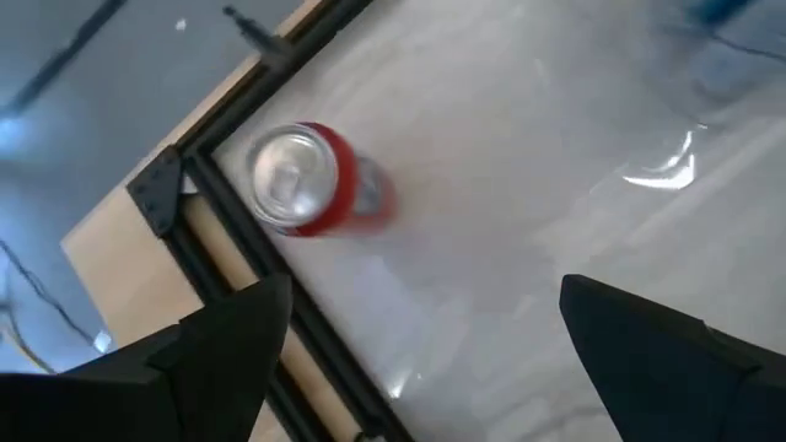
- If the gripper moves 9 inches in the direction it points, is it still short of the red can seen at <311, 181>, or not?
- no
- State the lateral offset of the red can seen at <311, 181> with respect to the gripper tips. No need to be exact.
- left by 2 inches
